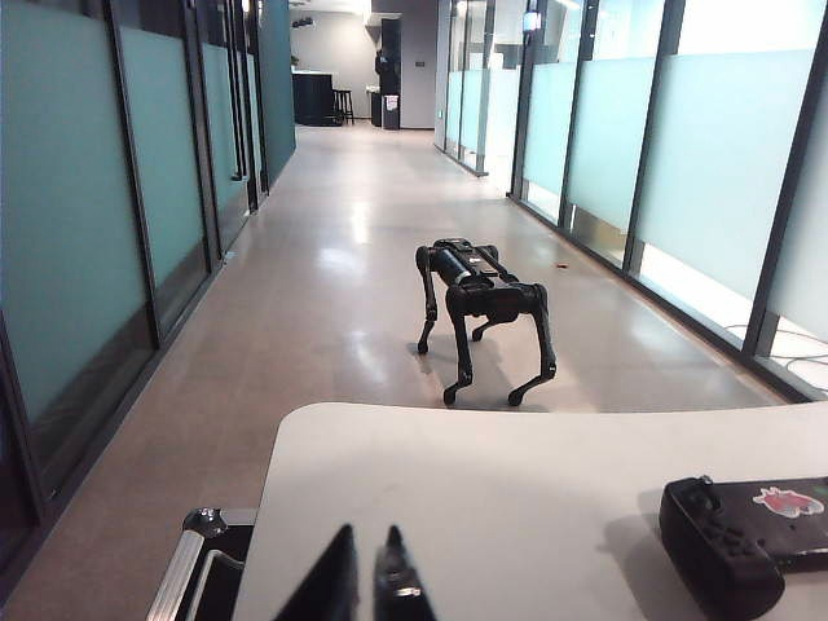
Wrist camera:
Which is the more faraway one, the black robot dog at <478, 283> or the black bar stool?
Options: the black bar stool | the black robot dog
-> the black bar stool
